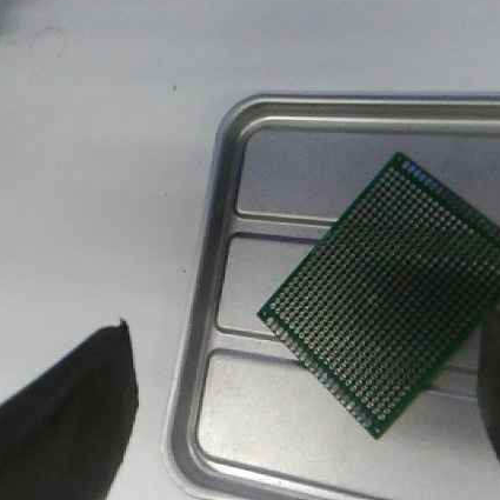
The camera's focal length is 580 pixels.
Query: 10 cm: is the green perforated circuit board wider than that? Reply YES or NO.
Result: NO
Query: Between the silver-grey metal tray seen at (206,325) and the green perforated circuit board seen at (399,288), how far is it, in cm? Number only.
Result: 7.5
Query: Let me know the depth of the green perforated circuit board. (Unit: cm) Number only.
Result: 20.4
